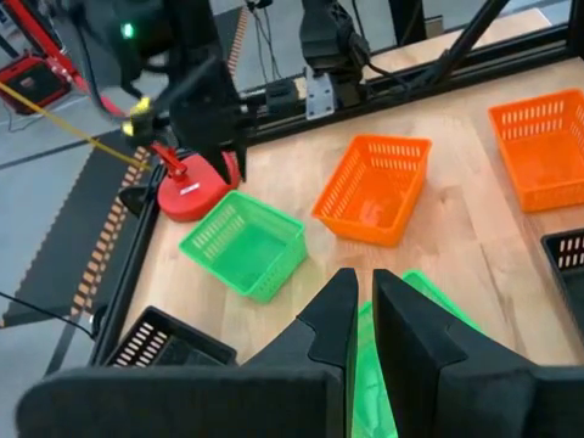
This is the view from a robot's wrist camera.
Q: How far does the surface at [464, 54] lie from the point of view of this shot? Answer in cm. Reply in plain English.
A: The camera sees the surface at [464, 54] at a depth of 60 cm.
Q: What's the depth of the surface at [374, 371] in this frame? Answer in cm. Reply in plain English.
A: Along the camera's viewing axis, the surface at [374, 371] is 40 cm out.
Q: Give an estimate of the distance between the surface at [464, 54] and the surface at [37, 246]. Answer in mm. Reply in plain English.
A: The segment joining the surface at [464, 54] and the surface at [37, 246] has a length of 2331 mm.
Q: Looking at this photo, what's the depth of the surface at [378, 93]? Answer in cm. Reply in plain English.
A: From where the picture was taken, the surface at [378, 93] is about 66 cm away.
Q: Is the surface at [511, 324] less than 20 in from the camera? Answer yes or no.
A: yes
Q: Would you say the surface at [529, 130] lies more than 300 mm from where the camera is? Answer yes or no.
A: yes
